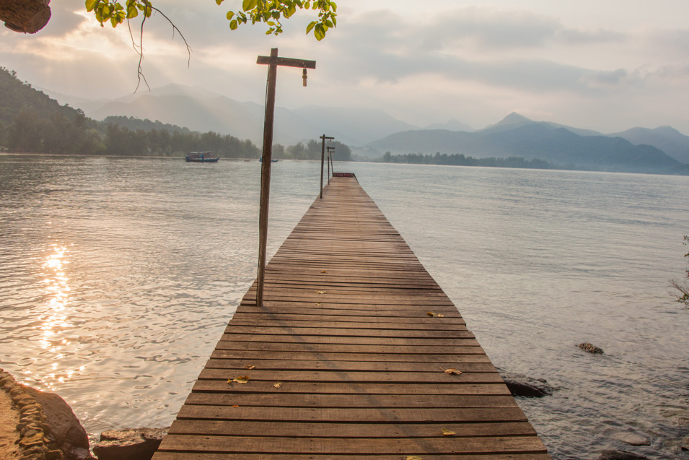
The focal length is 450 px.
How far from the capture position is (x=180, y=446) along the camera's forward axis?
9.36 ft

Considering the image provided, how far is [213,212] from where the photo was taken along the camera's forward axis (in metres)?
28.5

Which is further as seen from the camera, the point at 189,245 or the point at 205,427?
the point at 189,245

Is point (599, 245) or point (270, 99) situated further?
point (599, 245)

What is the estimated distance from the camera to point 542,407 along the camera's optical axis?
23.1ft

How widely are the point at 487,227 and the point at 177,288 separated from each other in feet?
68.7

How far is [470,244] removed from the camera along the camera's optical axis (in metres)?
21.8

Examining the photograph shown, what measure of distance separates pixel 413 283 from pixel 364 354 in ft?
8.84

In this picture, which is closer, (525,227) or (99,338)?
(99,338)

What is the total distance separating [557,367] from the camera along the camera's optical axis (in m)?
8.52

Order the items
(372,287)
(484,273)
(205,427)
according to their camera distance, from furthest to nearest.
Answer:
(484,273), (372,287), (205,427)

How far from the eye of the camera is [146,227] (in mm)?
21546

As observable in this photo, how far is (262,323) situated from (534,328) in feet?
26.2

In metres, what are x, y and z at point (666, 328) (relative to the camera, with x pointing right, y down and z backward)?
(8.00, 2.43, -10.96)

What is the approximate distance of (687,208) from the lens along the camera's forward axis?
161 feet

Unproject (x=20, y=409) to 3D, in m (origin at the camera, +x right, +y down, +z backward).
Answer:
(-2.71, 1.50, -3.81)

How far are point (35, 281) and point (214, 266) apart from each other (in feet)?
15.8

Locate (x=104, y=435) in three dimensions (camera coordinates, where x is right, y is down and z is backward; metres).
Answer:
(-2.53, 2.16, -4.80)

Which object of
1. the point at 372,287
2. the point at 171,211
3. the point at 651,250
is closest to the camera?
the point at 372,287

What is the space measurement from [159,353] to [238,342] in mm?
4594

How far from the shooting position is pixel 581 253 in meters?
20.2

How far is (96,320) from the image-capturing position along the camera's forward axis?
9640 mm

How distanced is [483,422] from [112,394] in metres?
5.76
